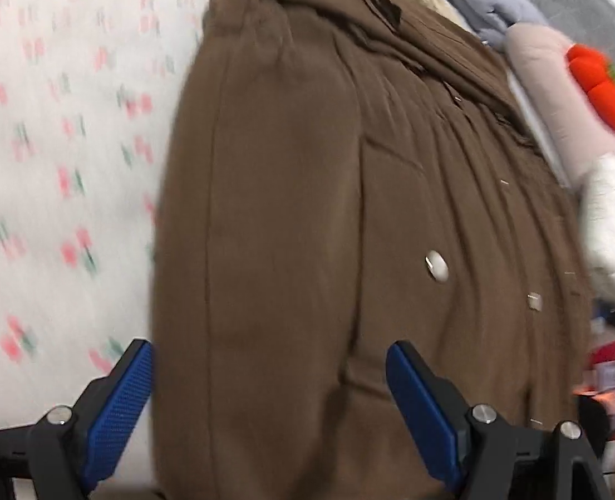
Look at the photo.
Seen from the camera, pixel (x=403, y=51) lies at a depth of 0.28 m.
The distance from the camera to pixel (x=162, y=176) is 0.13 m.
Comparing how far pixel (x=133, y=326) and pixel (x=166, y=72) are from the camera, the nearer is pixel (x=133, y=326).
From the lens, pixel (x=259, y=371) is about 0.11 m away.
